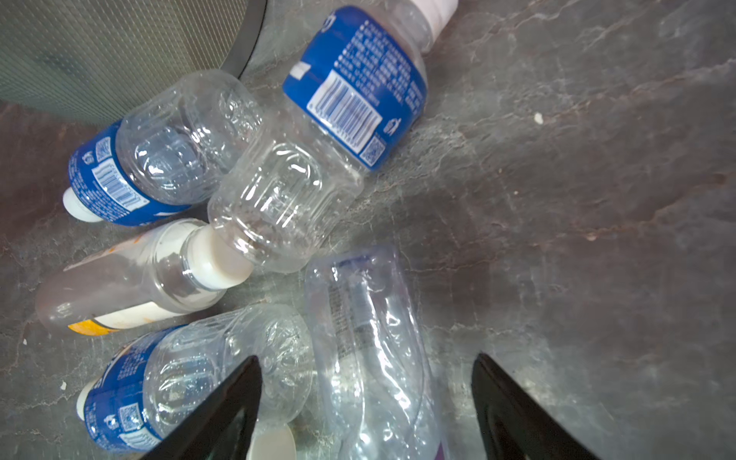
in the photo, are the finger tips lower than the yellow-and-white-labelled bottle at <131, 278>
Yes.
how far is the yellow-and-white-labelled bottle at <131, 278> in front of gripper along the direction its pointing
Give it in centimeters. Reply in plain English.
Around 6.4cm forward.
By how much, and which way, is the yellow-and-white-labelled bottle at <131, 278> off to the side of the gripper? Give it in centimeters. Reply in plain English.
That's 13.7cm left.
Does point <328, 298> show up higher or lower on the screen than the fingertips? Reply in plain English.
Point <328, 298> is higher in the image.
